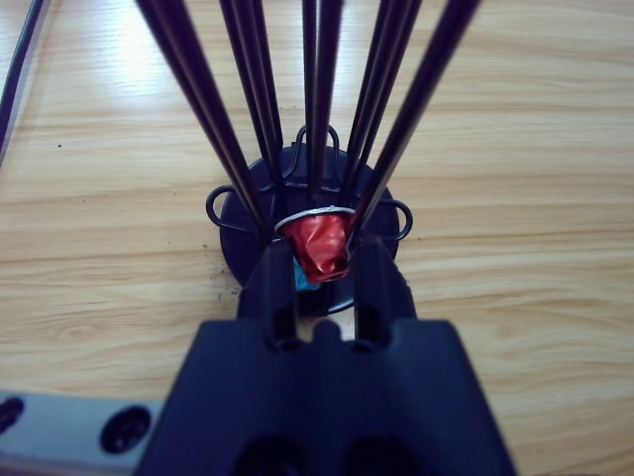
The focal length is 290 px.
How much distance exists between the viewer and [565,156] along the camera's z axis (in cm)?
21.8

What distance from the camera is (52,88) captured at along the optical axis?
196mm

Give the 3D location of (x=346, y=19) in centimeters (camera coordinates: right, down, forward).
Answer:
(1.7, -18.3, 22.9)

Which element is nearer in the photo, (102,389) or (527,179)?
(102,389)

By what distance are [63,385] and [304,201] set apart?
169mm

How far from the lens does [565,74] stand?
0.772 ft

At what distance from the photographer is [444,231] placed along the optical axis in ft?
0.644

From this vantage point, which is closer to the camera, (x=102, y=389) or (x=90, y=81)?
(x=102, y=389)

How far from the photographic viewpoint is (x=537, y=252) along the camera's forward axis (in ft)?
0.651

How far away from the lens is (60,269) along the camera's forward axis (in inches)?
6.72

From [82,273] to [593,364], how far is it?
32.1 cm

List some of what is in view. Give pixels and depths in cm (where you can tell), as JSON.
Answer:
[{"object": "black wire capsule holder", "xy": [234, 243]}, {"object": "red capsule", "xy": [320, 236], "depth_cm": 11.5}]

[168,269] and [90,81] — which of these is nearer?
[168,269]

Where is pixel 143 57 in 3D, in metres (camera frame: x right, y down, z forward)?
(-0.129, -0.138, 0.206)

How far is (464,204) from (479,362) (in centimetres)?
10.2

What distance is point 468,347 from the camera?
18.1 centimetres

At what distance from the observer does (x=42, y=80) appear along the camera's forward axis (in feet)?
0.644

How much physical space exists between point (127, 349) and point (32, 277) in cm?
7.3
